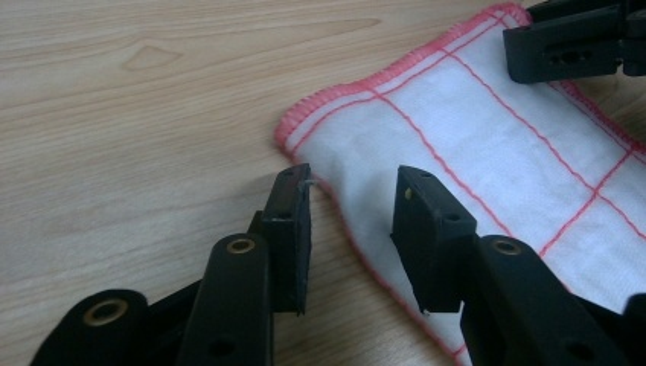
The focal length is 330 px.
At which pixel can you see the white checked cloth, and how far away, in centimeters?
[488, 130], 12.8 centimeters

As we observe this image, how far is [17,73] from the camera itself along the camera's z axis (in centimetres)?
11.4

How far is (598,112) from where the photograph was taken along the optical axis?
15.5 centimetres

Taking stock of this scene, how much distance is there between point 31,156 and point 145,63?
0.050 meters

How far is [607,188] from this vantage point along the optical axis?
0.443 ft

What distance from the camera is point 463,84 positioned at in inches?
5.72

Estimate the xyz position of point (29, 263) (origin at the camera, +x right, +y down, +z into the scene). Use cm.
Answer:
(-8.2, 2.2, 9.2)

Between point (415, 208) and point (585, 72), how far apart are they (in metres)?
0.115

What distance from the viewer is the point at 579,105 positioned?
154 millimetres

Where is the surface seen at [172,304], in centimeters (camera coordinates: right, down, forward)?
(-2.8, 2.3, 6.2)

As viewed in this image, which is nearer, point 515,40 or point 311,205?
point 311,205

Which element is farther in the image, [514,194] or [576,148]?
[576,148]

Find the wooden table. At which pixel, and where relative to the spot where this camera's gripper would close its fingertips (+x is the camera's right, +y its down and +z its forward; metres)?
[137, 115], offset (-0.075, -0.032, 0.003)

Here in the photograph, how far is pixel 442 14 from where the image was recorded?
0.169m

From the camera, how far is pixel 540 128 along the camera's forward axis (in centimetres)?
14.1

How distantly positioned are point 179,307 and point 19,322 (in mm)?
59

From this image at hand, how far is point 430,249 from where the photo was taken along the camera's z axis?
71mm
